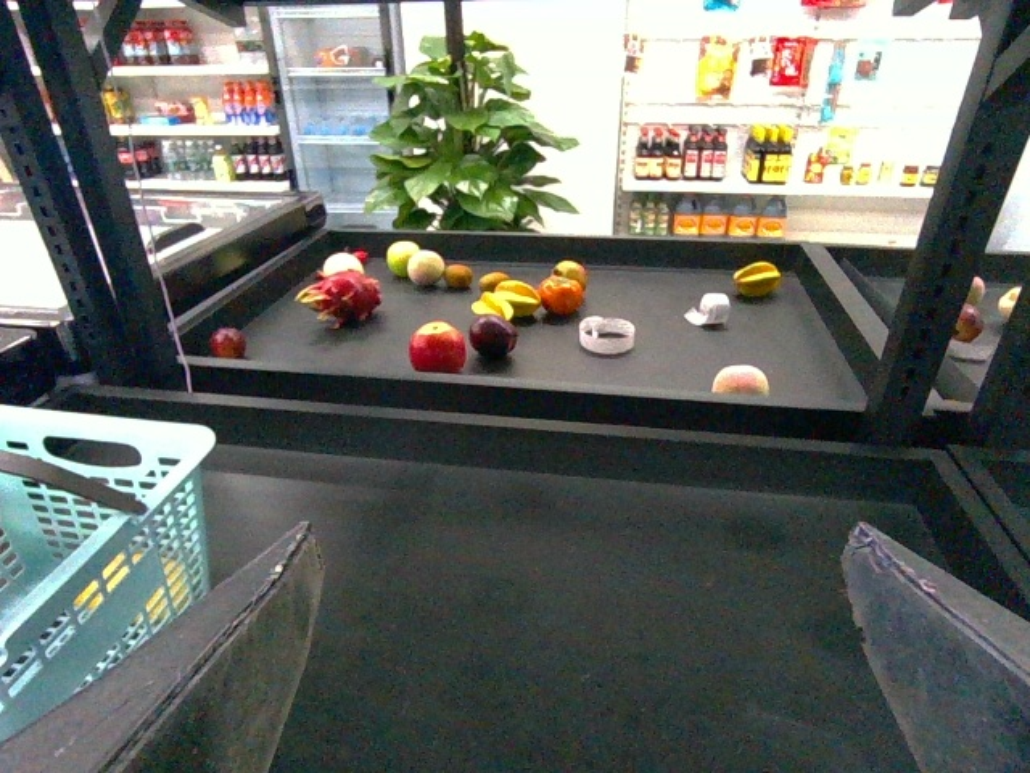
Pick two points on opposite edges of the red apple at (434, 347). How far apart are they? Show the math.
Actual span ~ 9.0 cm
Opposite edges: (409, 347), (464, 347)
Apparent span = 464 - 409 = 55 px
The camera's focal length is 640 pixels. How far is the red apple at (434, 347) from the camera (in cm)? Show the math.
Depth = focal length * actual span / apparent span = 640 * 9.0 / 55 = 104.7 cm
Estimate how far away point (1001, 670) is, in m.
0.07
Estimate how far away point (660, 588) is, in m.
0.66
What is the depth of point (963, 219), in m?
0.63
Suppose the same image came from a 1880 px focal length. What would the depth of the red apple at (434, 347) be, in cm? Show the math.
Depth = focal length * actual span / apparent span = 1880 * 9.0 / 55 = 307.6 cm
